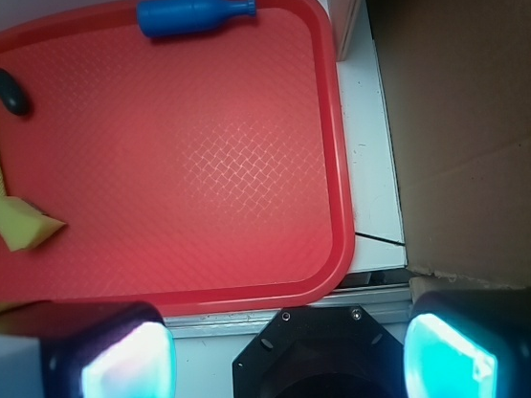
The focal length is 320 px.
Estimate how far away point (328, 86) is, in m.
0.297
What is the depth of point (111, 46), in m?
0.313
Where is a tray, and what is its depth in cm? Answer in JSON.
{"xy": [228, 165], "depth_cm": 30.6}
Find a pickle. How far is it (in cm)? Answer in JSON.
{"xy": [8, 92], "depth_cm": 29.7}
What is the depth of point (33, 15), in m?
0.302
